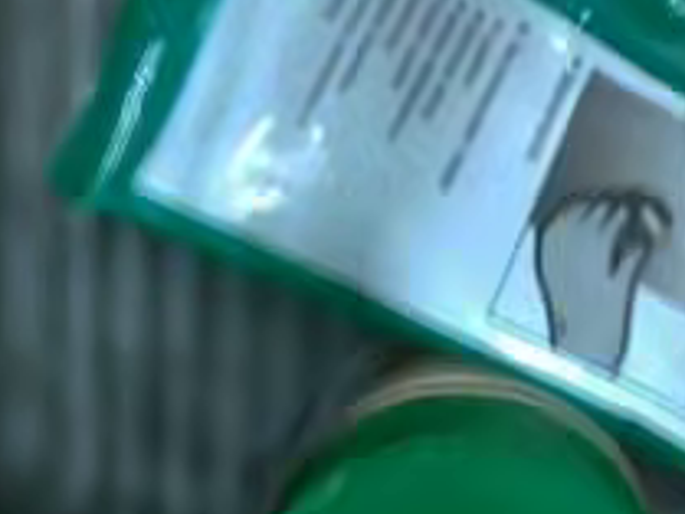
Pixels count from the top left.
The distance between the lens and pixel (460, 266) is 21.0 cm.
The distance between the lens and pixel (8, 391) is 24.3 cm.
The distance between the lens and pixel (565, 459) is 15.6 cm.
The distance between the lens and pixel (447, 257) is 21.0 cm.
